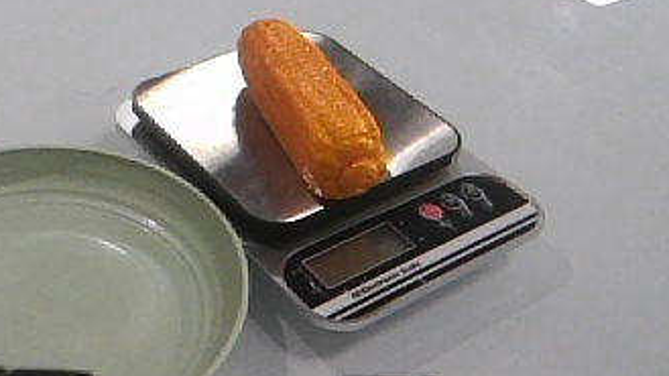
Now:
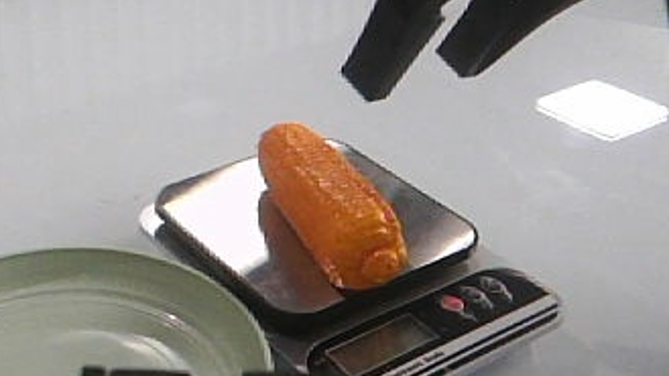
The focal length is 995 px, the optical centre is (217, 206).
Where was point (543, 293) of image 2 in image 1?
[524, 201]
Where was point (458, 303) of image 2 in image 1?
[437, 211]
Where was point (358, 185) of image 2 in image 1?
[340, 91]
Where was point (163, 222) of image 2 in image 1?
[140, 120]
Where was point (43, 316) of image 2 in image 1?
[18, 216]
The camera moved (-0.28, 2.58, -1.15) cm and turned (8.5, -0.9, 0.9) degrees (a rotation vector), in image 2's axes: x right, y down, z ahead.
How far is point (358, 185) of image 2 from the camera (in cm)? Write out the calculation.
Match in image 1: (340, 91)
Lens distortion: small
Corrected for the turn = (340, 91) rotated by (-8.5, 0.9, -0.9) degrees = (354, 237)
Disparity in y = 237 - 185 = 52 px
Pixels from centre = 237 - 206 = 31 px
Depth = (focal length * move down - pixels from centre * move ahead) / disparity = (995 * 2.58 - 31 * (-1.15)) / 52 = (2567.1 - (-35.65)) / 52 = 2602.75 / 52 = 50.1 cm
